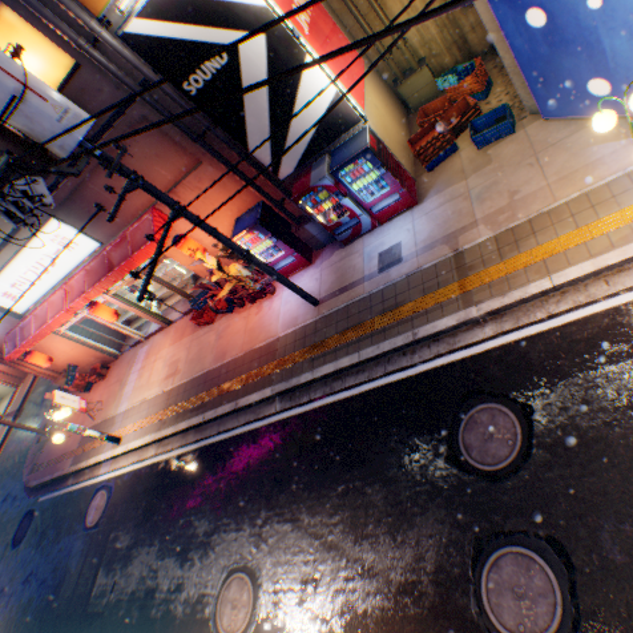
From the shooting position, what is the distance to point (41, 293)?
16137mm

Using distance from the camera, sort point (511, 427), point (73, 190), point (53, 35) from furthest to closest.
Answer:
point (73, 190) → point (53, 35) → point (511, 427)

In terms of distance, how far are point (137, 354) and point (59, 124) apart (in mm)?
12985

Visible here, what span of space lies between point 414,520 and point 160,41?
388 inches

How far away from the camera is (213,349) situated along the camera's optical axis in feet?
46.0

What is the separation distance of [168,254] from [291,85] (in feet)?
23.0

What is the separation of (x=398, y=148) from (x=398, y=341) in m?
5.20

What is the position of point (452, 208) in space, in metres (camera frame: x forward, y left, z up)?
(9.30, -3.14, 2.49)

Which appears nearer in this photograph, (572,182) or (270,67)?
(572,182)

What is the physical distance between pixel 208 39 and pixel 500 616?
1058 centimetres

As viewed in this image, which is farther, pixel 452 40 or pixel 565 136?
pixel 452 40

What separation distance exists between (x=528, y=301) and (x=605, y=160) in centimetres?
298

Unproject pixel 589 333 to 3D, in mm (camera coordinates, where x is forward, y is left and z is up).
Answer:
(6248, -4266, -251)

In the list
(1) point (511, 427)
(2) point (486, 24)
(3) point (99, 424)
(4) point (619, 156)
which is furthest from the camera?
(3) point (99, 424)

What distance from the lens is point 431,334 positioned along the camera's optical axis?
323 inches

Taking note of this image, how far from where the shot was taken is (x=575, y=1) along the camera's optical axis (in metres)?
5.84

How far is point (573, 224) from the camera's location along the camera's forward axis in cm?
699

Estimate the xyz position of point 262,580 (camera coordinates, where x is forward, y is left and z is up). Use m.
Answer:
(8.68, 0.97, -5.05)

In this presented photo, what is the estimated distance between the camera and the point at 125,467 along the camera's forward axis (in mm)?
14776

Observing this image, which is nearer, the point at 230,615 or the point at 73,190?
the point at 230,615

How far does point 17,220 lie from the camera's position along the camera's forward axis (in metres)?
6.78

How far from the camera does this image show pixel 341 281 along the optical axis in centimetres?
1096

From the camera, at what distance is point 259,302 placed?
13352 mm
